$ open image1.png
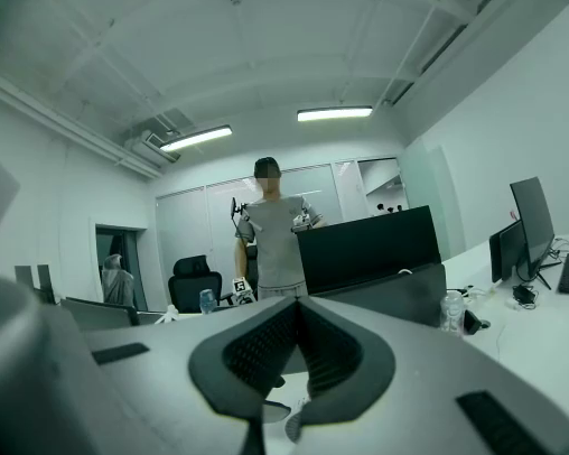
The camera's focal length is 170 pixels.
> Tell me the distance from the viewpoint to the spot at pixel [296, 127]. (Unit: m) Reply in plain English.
Roughly 2.85 m.
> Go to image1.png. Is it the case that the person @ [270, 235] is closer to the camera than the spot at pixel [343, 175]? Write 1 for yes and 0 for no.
1
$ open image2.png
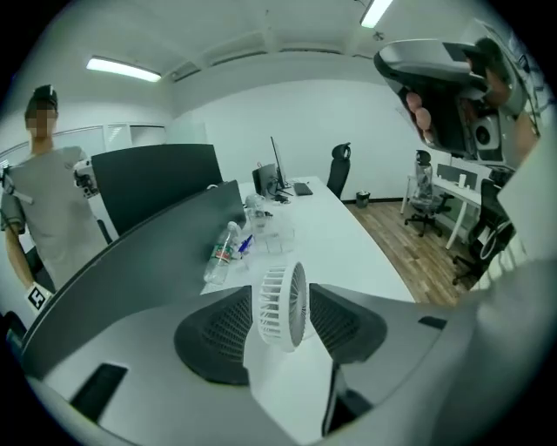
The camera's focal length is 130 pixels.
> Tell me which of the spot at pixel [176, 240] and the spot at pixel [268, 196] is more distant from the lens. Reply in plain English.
Looks like the spot at pixel [268, 196].
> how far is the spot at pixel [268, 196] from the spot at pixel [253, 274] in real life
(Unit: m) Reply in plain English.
0.83 m
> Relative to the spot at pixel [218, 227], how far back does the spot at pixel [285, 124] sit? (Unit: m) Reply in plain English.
Roughly 1.60 m.
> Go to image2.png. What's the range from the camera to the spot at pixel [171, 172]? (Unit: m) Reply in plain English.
Approximately 0.39 m.
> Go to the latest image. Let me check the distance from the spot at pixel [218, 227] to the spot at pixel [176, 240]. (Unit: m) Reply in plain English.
My estimate is 0.18 m.
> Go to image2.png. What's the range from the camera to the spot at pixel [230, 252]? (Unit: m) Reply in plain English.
Looks like 0.40 m.
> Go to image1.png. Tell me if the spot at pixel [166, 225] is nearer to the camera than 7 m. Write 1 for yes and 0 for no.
1
